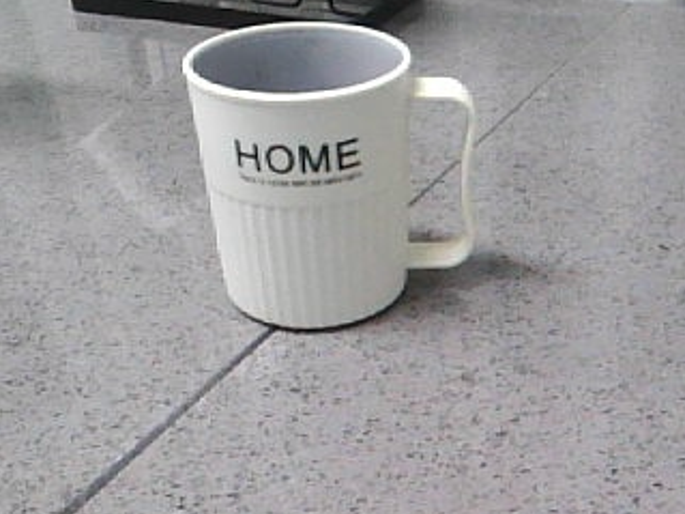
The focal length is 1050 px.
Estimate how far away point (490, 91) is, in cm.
62.1
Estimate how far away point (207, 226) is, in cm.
48.8
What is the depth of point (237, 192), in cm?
38.4
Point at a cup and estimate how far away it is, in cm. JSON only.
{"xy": [299, 104], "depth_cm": 35.6}
